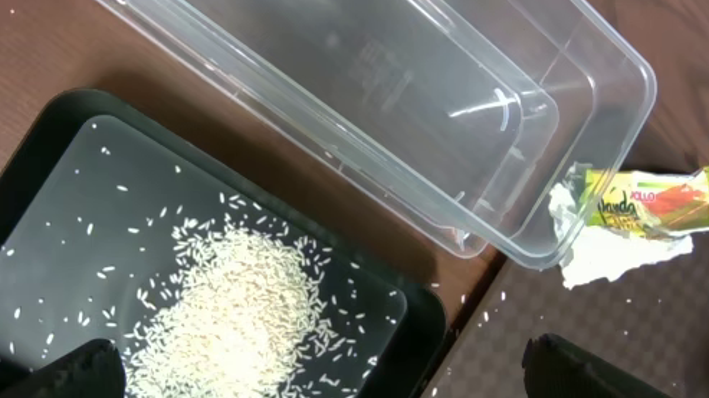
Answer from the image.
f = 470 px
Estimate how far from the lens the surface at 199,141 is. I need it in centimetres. 29.0 centimetres
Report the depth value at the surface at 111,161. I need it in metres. 0.271 metres
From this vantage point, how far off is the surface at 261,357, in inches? 12.1 inches
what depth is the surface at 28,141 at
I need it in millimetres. 246 millimetres
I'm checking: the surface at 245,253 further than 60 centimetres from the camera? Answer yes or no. no
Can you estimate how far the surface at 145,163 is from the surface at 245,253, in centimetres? 8.4 centimetres
